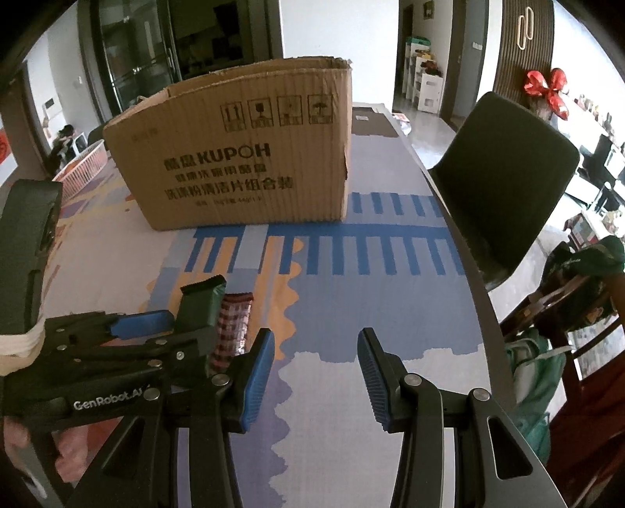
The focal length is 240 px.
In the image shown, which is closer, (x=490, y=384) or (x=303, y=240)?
(x=490, y=384)

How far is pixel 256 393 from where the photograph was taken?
7.6cm

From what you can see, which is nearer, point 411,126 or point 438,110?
point 411,126

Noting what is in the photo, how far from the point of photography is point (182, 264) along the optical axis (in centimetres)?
22.0

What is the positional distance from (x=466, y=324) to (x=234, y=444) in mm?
202

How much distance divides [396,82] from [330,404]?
455.7 cm

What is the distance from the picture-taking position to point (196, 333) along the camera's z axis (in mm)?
133

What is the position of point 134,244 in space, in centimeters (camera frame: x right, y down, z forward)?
(-23.3, -3.2, 24.4)

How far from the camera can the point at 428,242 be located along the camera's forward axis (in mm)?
223

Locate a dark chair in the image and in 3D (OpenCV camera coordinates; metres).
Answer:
(503, 175), at (0.461, -0.231, 0.426)

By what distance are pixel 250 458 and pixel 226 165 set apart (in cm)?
22.5

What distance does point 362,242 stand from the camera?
0.226m

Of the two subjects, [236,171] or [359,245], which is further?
[359,245]

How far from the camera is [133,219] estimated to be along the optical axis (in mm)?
276

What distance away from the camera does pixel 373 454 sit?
0.121 metres

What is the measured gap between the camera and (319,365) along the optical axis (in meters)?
0.162

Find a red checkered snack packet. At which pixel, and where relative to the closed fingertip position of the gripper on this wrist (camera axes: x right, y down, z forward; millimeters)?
(232, 328), offset (-65, 8, 42)

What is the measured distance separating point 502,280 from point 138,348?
647 mm

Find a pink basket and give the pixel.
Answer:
(84, 164)

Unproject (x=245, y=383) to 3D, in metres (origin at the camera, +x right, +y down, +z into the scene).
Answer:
(-0.024, 0.039, 0.073)
